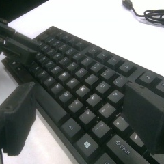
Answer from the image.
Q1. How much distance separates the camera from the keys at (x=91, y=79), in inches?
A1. 7.3 in.

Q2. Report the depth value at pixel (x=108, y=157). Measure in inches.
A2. Pixel (x=108, y=157) sits about 5.0 in away.

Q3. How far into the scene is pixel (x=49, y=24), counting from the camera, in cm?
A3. I'd estimate 35.7 cm.

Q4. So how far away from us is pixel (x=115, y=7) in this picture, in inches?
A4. Somewhere near 13.6 in.

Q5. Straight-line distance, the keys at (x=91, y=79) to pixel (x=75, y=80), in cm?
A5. 2.1 cm or so.

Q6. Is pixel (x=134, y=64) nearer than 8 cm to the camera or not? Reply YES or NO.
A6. NO.

